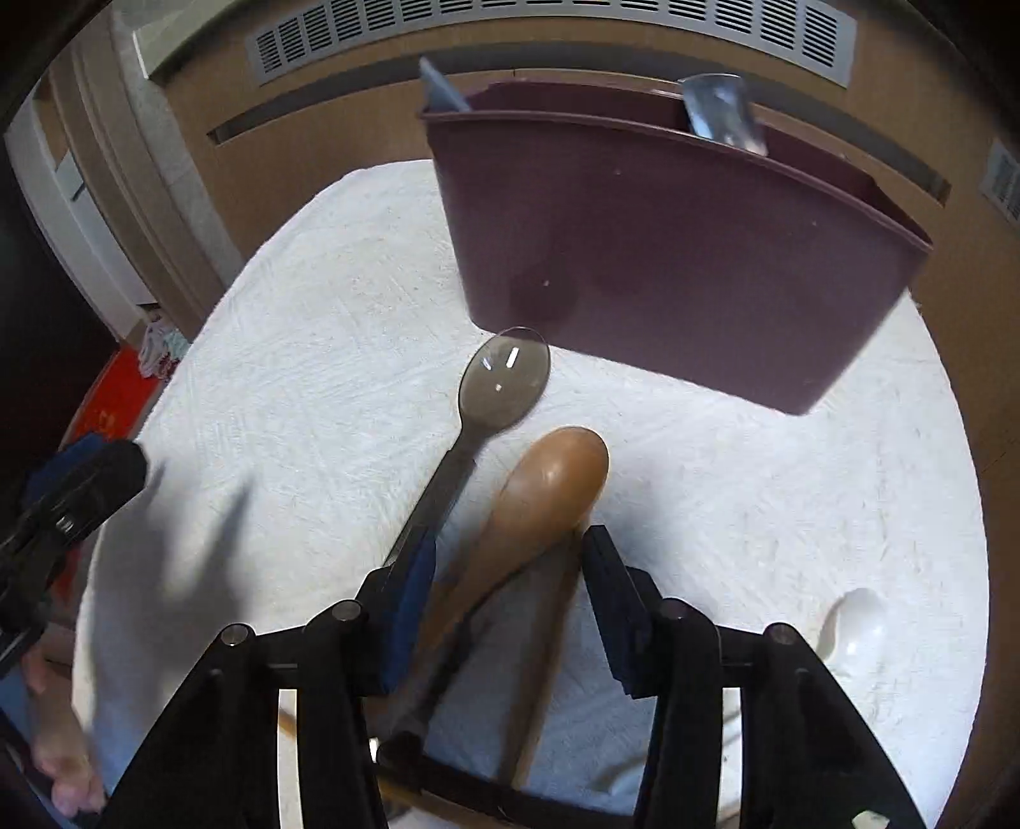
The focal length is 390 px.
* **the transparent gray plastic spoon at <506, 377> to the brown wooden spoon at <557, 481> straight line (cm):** 5
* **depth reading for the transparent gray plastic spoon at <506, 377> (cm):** 15
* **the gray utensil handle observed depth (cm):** 14
